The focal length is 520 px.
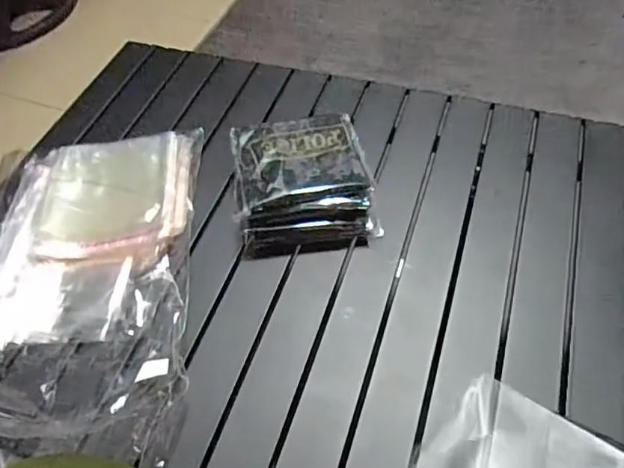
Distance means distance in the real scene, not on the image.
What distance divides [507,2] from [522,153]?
122.0 centimetres

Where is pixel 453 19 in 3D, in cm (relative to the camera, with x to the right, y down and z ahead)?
(42.5, -64.5, 156.3)

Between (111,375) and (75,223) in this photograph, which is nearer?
(111,375)

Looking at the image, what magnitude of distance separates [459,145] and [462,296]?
0.729 feet

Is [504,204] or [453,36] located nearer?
[504,204]

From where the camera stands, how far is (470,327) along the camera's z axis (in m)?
0.524

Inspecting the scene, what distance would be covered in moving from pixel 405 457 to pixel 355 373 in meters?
0.086

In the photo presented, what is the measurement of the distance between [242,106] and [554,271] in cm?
45.7

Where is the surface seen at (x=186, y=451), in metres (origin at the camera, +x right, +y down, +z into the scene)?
(-0.113, 0.196, 0.469)

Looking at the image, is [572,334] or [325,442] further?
[572,334]

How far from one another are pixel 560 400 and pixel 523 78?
106.4 cm

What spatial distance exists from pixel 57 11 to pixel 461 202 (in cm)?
176.6

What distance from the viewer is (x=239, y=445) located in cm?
47.2

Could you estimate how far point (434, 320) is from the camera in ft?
1.729

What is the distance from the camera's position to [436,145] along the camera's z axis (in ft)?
2.226

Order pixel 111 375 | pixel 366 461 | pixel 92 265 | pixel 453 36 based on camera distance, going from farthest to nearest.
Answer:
pixel 453 36 > pixel 92 265 > pixel 111 375 > pixel 366 461

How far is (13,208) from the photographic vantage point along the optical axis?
0.612 m

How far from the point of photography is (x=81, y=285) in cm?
55.6

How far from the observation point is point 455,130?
0.688 metres

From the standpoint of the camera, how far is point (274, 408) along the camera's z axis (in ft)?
1.602

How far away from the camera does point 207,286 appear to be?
56.6 cm

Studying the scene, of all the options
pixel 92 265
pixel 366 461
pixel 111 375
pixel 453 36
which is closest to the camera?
pixel 366 461

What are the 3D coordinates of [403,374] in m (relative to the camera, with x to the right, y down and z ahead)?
(0.087, 0.134, 0.497)
